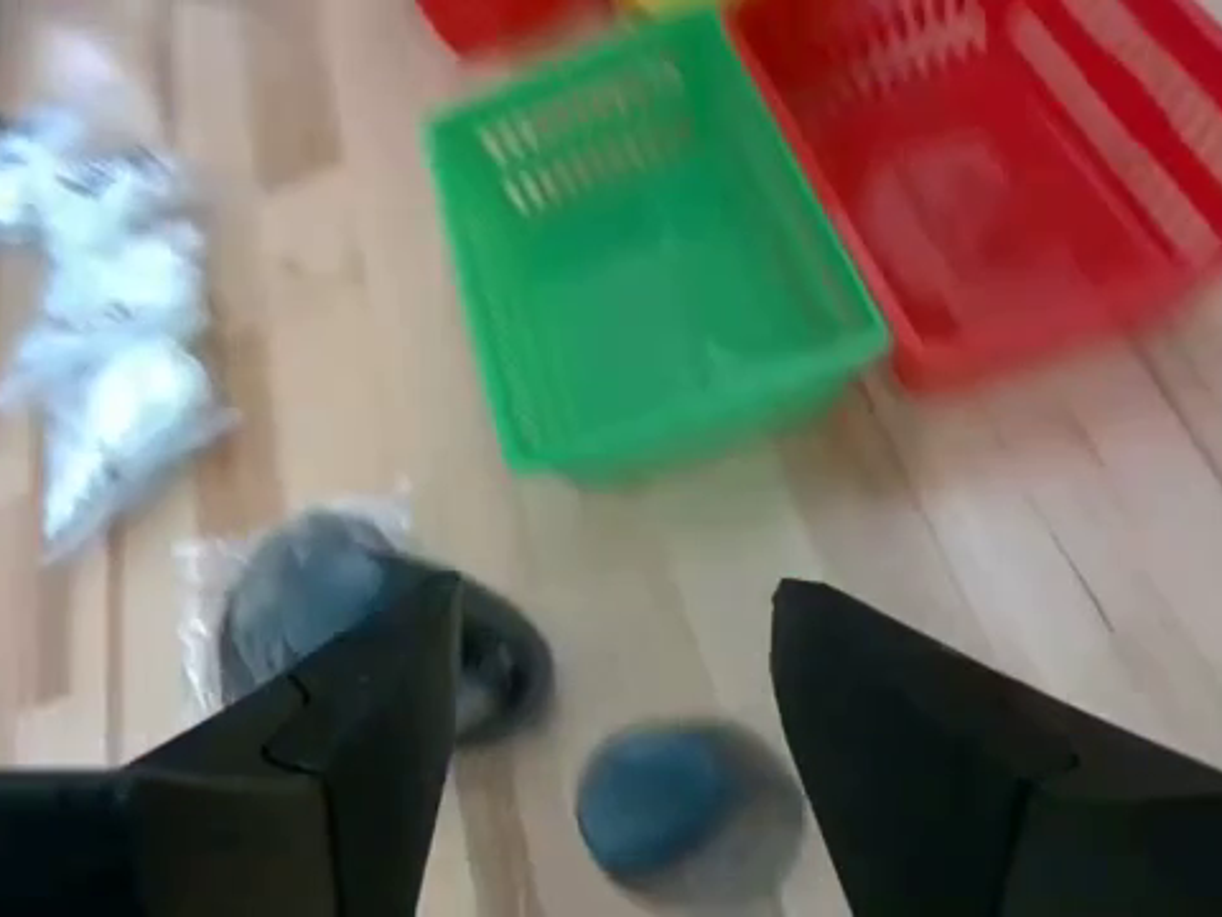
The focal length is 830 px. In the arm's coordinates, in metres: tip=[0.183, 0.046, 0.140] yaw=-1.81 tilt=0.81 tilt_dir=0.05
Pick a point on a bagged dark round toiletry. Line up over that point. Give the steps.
Bagged dark round toiletry: at (658, 806)
Spot straight below the gripper: (724, 720)
Gap right in the picture ≈ -0.004 m
Gap up in the picture ≈ -0.025 m
Picture right, in the arm's axes = (cos(yaw), sin(yaw)) = (cos(-1.81), sin(-1.81)) = (-0.237, -0.972)
Picture up, in the arm's axes = (-sin(yaw), cos(yaw)) = (0.972, -0.237)
Move = gap right * picture right + gap up * picture up = -0.004 * (-0.237, -0.972) + (-0.025) * (0.972, -0.237) = (-0.023, 0.010) m
New position = tip + move = (0.183, 0.046) + (-0.023, 0.010) = (0.160, 0.056) m
Length of the move = sqrt((-0.023)^2 + 0.010^2) = 0.025 m
Lined up already (within 0.02 m)? 0.025 >= 0.02, so no
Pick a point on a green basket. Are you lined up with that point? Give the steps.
Green basket: at (645, 255)
Spot straight below the gripper: (724, 720)
Gap right in the picture ≈ -0.014 m
Gap up in the picture ≈ 0.172 m
Picture right, in the arm's axes = (cos(yaw), sin(yaw)) = (cos(-1.81), sin(-1.81)) = (-0.237, -0.972)
Picture up, in the arm's axes = (-sin(yaw), cos(yaw)) = (0.972, -0.237)
Move = gap right * picture right + gap up * picture up = -0.014 * (-0.237, -0.972) + 0.172 * (0.972, -0.237) = (0.171, -0.027) m
New position = tip + move = (0.183, 0.046) + (0.171, -0.027) = (0.354, 0.019) m
Length of the move = sqrt(0.171^2 + (-0.027)^2) = 0.173 m
Lined up (within 0.02 m)? 0.173 >= 0.02, so no
